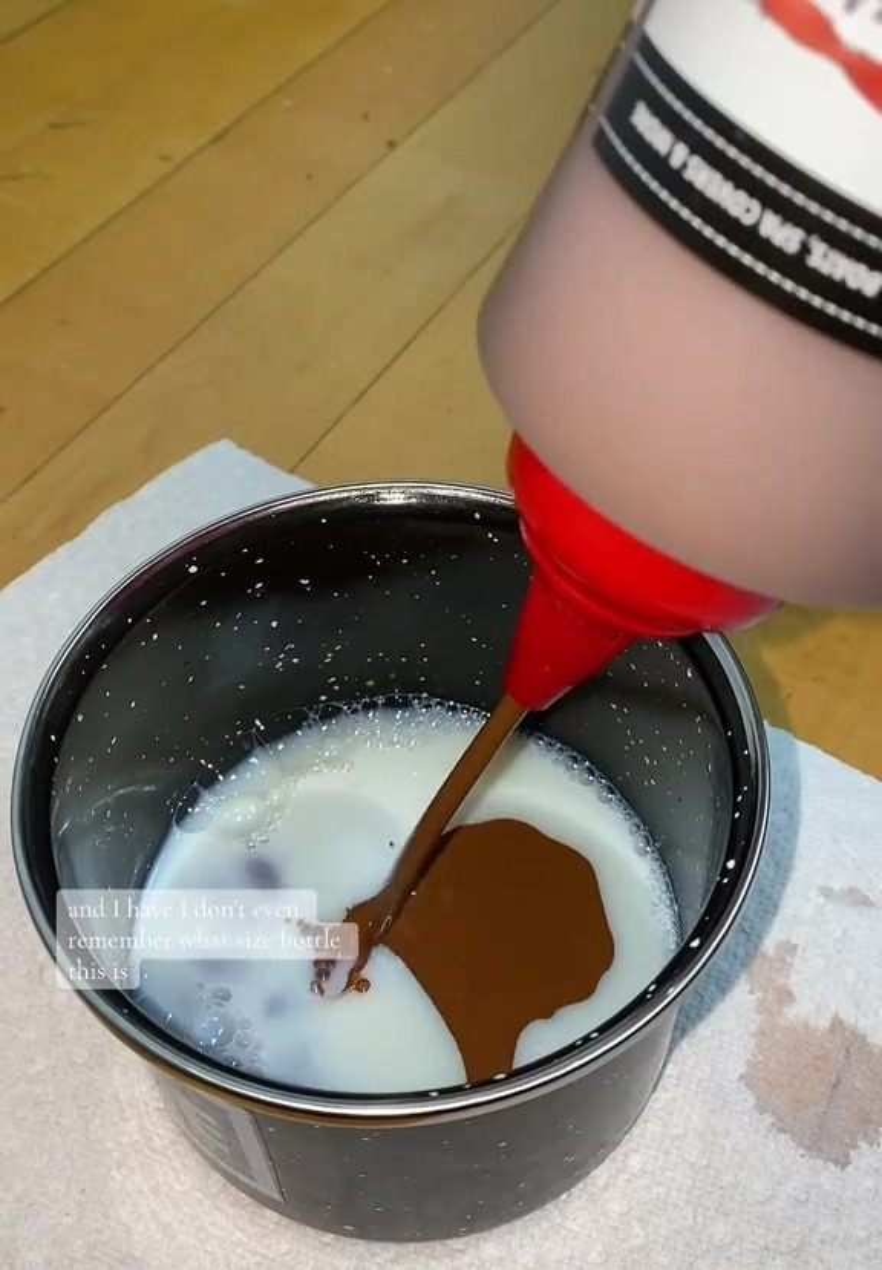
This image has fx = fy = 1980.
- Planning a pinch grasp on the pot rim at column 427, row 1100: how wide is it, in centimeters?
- 11 centimeters.
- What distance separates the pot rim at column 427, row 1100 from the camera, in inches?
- 11 inches.
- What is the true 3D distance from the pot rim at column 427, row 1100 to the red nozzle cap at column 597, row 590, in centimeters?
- 8 centimeters.
